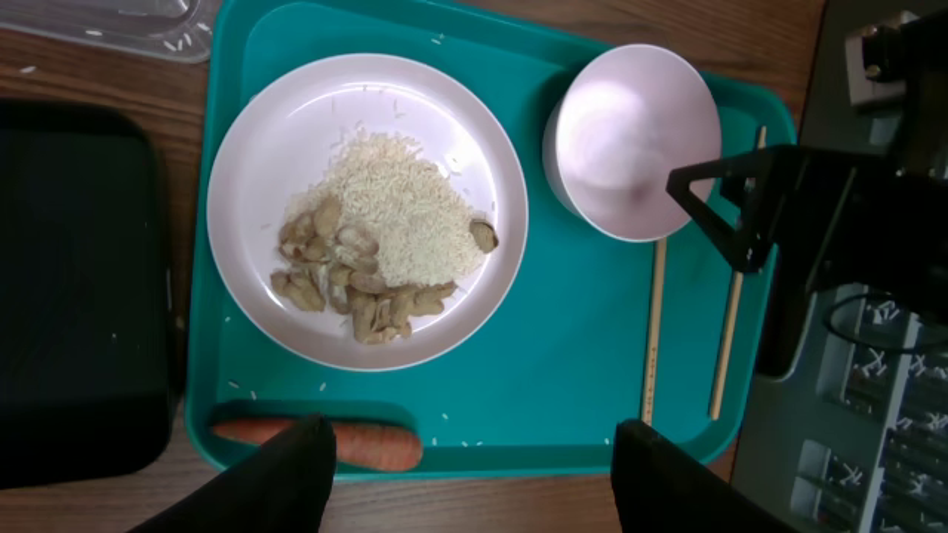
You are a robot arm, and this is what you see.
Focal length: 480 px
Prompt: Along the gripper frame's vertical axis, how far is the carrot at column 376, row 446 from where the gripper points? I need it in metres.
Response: It's 0.162 metres down.

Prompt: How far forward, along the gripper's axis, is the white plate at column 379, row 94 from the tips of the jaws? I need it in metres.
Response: Something like 0.231 metres.

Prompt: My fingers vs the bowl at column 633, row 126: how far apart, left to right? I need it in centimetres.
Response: Estimate: 11.2 centimetres right.

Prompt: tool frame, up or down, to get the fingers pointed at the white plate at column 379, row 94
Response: It's up in the gripper's frame.

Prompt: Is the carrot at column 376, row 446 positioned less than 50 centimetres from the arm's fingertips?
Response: Yes.

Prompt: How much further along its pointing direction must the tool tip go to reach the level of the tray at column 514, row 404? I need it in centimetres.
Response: 19.9 centimetres from the fingertips.

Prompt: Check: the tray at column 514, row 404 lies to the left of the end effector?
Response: No.

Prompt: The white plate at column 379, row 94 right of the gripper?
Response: No.

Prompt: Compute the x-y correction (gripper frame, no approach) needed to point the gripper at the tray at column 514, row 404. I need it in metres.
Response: It's 0.029 metres right and 0.171 metres down.

